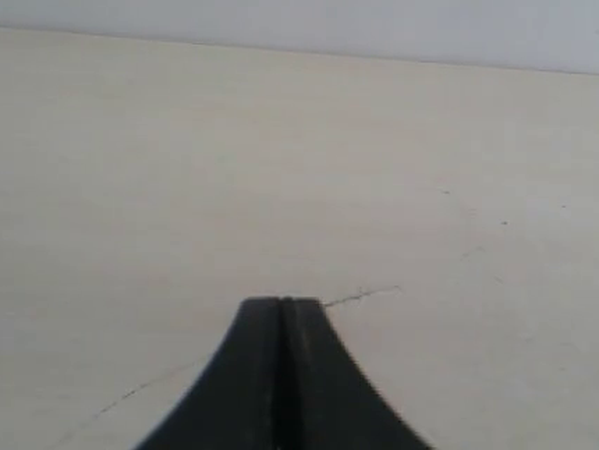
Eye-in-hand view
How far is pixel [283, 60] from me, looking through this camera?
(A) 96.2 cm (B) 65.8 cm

B

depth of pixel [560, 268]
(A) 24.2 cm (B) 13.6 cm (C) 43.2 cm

C

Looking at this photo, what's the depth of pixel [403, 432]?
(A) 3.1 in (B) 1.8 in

A

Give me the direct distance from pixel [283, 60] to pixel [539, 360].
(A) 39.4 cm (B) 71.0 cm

A

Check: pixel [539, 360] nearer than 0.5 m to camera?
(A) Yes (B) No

A

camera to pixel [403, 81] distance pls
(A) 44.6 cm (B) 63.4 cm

B

